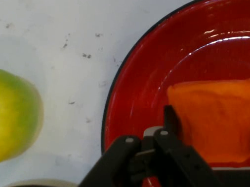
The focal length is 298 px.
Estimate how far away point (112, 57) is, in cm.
29.8
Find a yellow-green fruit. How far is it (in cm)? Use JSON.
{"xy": [17, 115], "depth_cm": 24.0}
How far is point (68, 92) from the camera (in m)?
0.294
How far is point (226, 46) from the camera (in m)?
0.284
